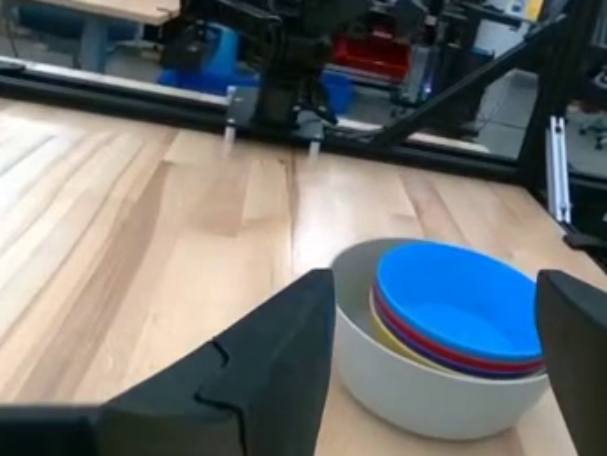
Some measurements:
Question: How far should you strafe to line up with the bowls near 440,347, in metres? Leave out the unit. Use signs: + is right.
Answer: +0.02

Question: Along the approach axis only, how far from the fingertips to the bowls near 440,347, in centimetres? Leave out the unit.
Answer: 17

